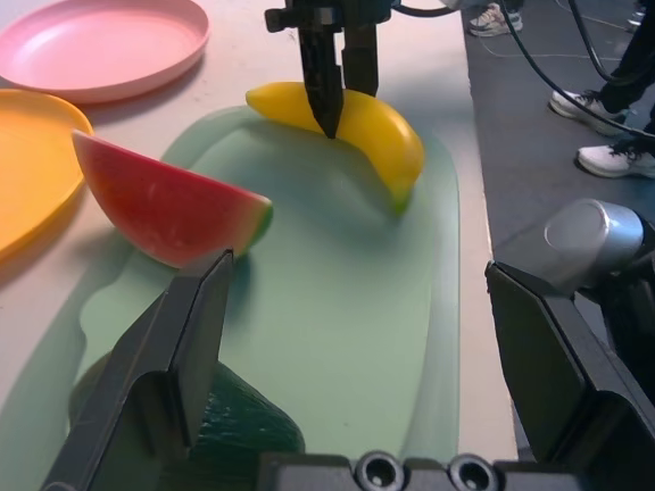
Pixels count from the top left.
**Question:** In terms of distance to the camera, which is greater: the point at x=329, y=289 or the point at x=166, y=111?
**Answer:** The point at x=166, y=111

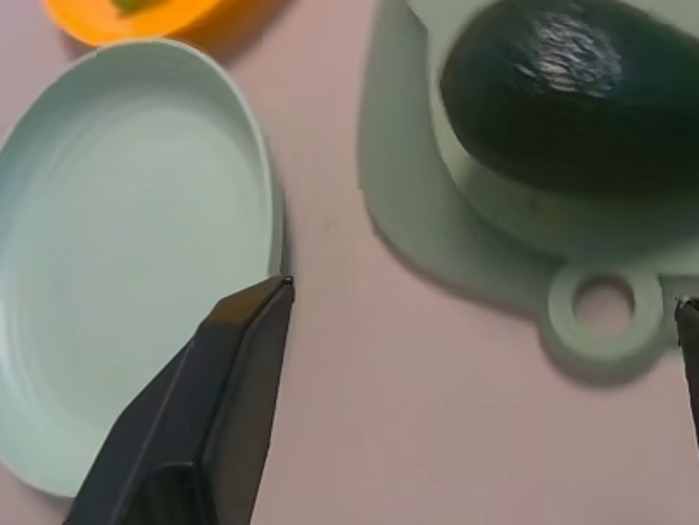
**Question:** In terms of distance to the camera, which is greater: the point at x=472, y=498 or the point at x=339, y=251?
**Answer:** The point at x=339, y=251

